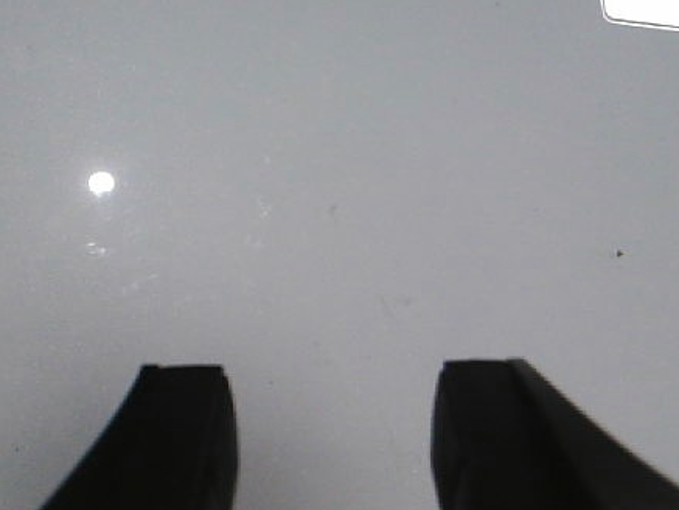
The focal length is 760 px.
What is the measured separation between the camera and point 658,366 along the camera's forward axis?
1.246ft

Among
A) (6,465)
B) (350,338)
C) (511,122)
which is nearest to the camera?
(6,465)

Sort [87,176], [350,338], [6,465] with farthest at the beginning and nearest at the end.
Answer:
[87,176]
[350,338]
[6,465]

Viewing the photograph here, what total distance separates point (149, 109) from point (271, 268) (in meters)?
0.118

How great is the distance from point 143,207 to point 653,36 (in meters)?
0.330

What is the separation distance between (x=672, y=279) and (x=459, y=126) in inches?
5.39

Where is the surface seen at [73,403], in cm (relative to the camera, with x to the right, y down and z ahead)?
(-11.8, 6.6, 34.2)

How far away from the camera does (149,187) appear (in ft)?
1.297

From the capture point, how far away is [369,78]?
44.3 cm

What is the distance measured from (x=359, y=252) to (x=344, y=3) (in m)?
0.173

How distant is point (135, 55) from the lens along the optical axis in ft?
1.424

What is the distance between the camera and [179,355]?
0.357m

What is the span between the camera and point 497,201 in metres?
0.413

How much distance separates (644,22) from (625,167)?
4.55 inches

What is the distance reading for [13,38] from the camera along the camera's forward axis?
431 millimetres

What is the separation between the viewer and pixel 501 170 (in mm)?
423

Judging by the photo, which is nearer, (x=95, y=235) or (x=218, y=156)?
(x=95, y=235)

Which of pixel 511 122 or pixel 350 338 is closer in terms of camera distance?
pixel 350 338

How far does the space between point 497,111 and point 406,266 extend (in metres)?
0.118

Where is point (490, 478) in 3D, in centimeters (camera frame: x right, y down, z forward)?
(1.7, 2.6, 9.1)

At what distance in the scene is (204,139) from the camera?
0.413m

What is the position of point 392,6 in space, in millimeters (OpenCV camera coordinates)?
(33, -154, 471)

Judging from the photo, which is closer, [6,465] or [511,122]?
[6,465]
